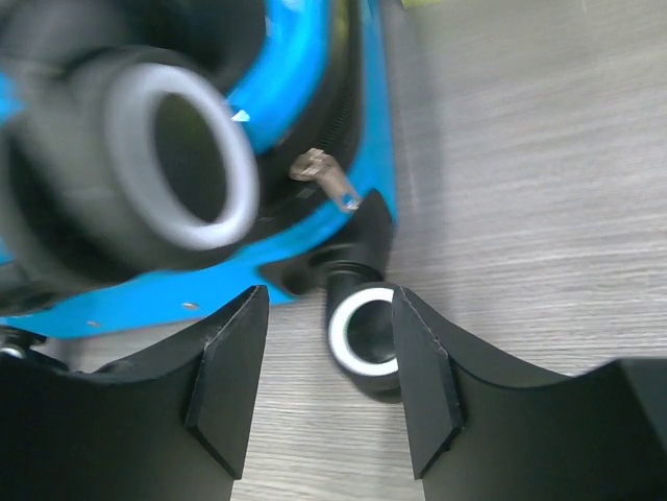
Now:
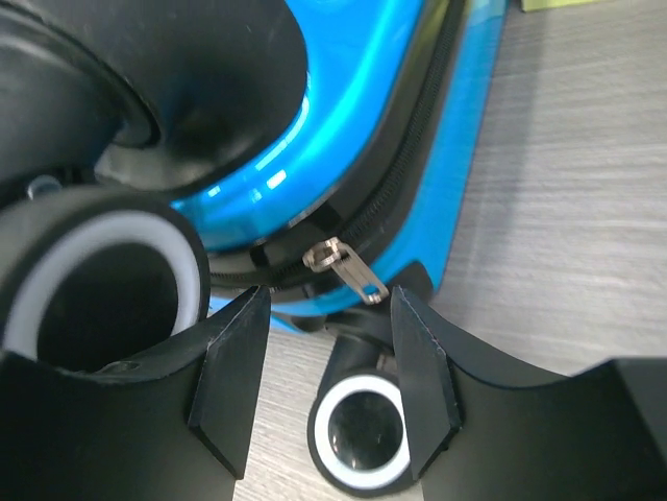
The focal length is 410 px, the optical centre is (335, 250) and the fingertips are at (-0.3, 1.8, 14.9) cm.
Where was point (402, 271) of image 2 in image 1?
[367, 196]
